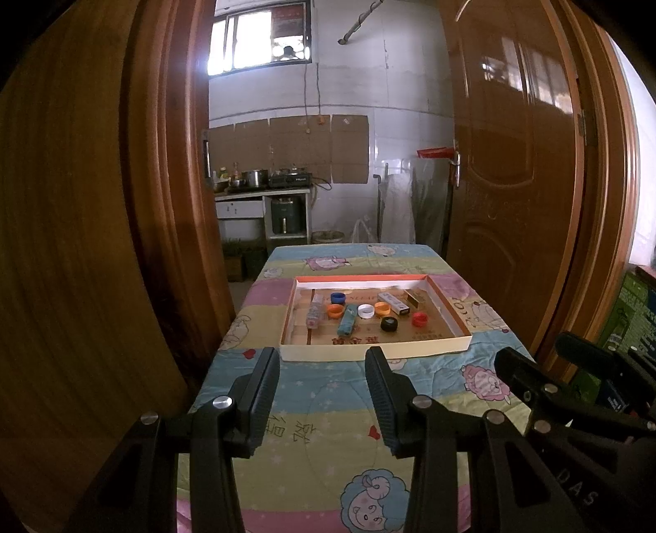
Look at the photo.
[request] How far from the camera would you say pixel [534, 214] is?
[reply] 57 cm
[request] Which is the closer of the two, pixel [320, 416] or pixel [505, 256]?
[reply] Pixel [320, 416]
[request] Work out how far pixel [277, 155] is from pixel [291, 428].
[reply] 228 cm
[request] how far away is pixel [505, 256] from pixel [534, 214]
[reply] 22 cm
